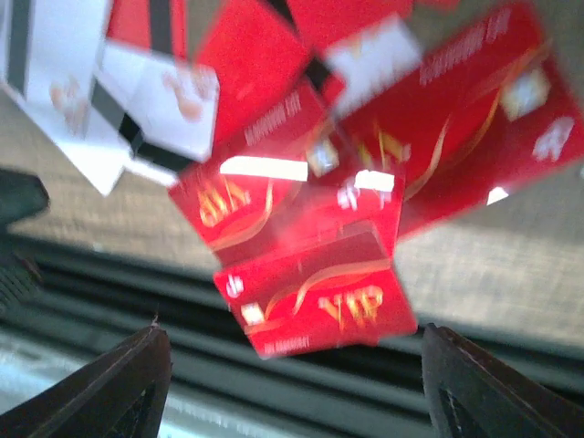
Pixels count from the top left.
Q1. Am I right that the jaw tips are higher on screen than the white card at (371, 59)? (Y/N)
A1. N

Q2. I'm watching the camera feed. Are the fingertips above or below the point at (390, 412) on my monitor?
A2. Above

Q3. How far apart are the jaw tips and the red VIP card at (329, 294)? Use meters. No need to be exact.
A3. Roughly 0.07 meters

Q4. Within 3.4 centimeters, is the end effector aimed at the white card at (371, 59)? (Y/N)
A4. N

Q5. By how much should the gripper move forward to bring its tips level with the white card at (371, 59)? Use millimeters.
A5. Roughly 59 millimeters

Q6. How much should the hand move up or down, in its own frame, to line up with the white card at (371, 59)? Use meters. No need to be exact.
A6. Up: 0.07 meters

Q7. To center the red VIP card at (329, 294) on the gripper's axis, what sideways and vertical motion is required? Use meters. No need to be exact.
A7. Right: 0.02 meters; down: 0.03 meters

